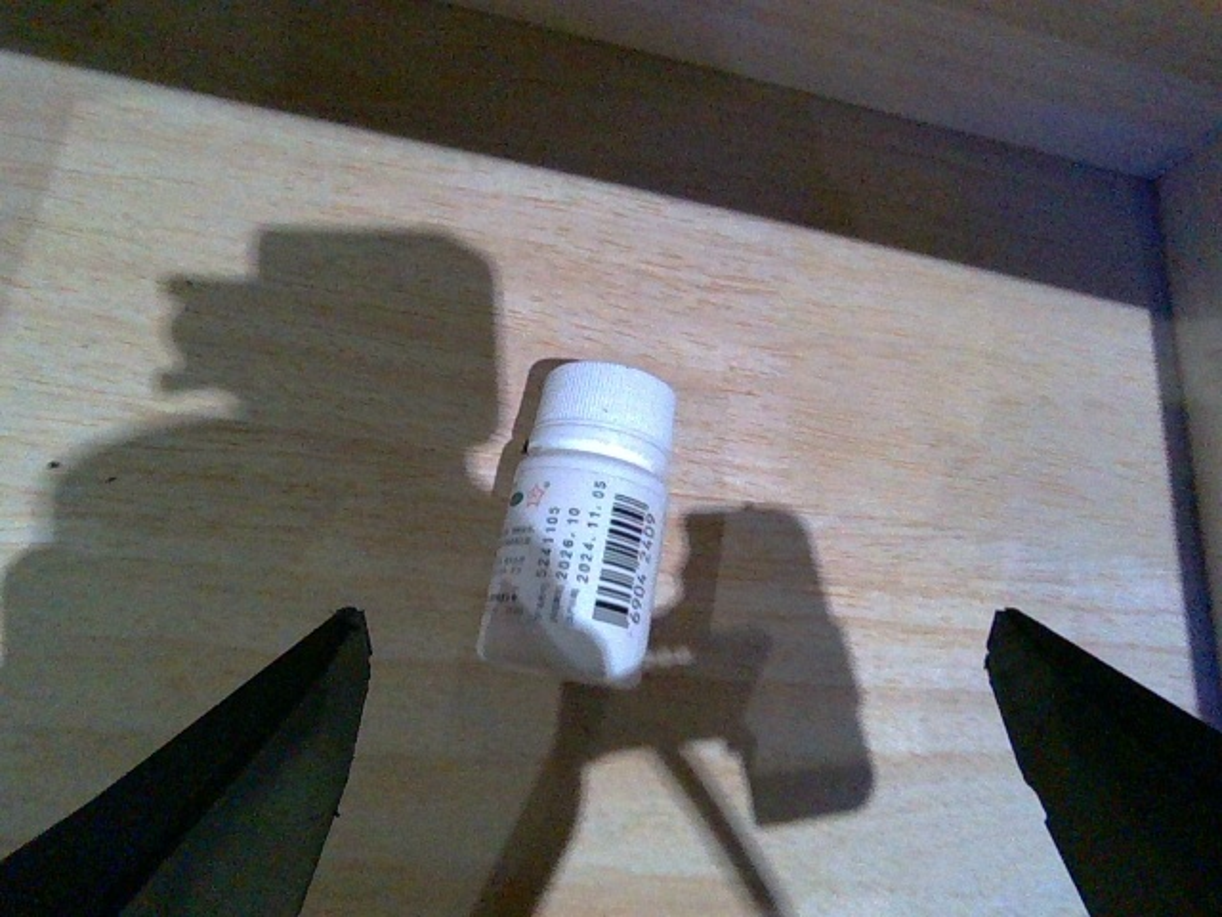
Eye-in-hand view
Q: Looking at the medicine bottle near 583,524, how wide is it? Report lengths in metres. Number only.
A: 0.027
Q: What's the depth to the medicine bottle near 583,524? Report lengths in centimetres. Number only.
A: 12.8
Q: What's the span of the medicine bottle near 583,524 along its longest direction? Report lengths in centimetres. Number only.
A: 5.6
